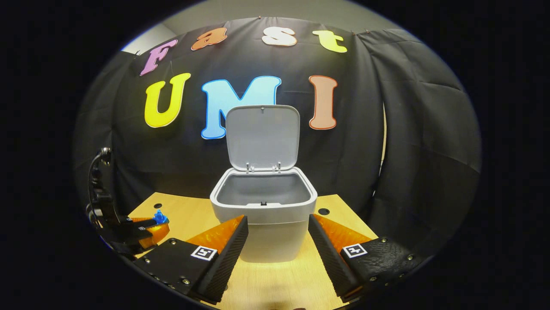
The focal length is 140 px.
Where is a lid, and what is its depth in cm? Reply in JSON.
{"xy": [262, 126], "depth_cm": 33.6}
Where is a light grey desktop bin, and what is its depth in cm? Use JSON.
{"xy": [264, 190], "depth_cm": 41.1}
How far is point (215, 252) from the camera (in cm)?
6.4
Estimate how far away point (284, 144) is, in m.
0.360
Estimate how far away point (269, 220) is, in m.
0.215
